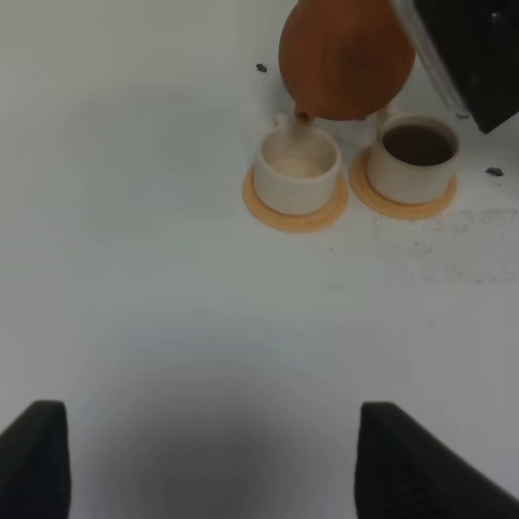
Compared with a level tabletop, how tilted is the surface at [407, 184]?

89°

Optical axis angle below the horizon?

53°

